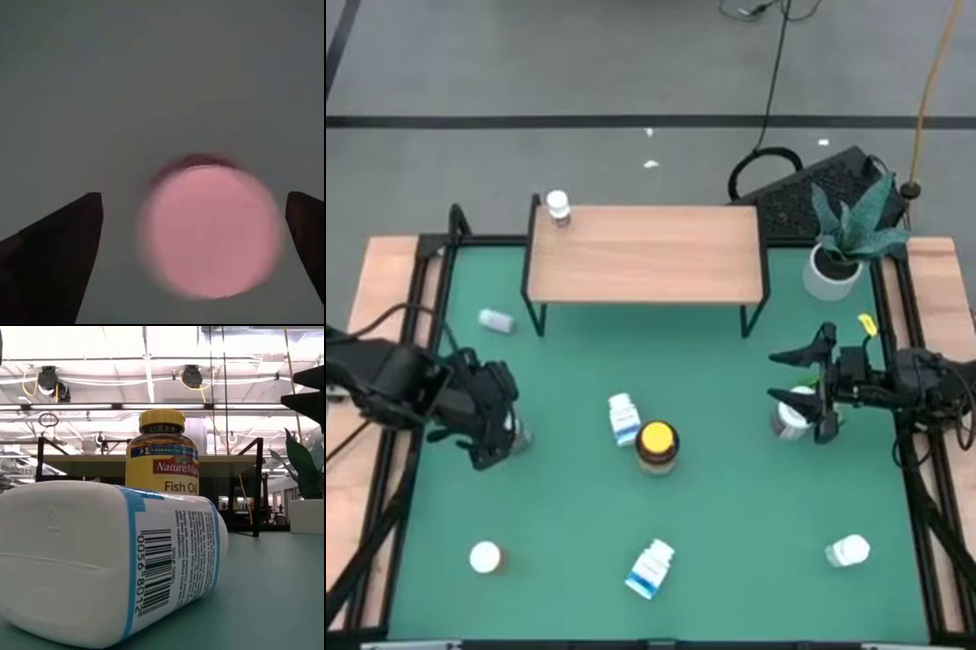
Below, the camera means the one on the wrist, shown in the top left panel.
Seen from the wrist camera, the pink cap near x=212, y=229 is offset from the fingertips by 1 centimetre to the right.
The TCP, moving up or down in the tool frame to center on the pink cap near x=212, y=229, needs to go 2 centimetres down.
